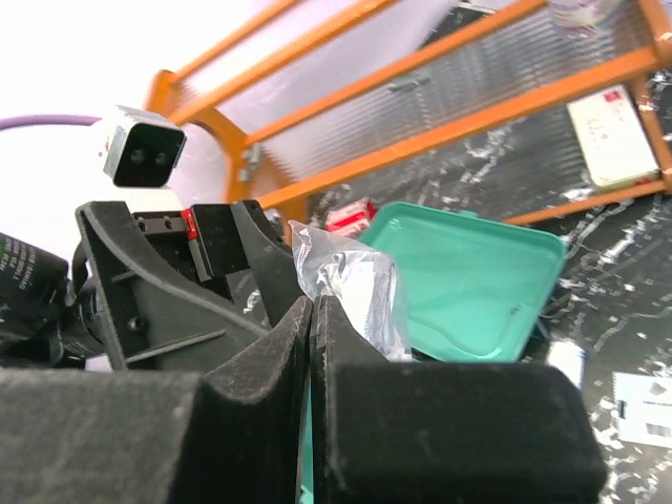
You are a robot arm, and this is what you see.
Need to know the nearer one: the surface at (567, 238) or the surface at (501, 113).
The surface at (501, 113) sits closer.
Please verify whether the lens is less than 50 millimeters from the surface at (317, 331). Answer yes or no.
no
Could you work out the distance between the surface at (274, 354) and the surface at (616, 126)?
The distance is about 491 millimeters.
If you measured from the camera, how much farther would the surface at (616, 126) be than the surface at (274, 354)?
Roughly 346 millimeters farther from the camera.
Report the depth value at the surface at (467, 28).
Looks like 445 millimeters.
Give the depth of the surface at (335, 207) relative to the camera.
I'd say 680 millimeters.
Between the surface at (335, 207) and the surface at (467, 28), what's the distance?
approx 323 millimeters
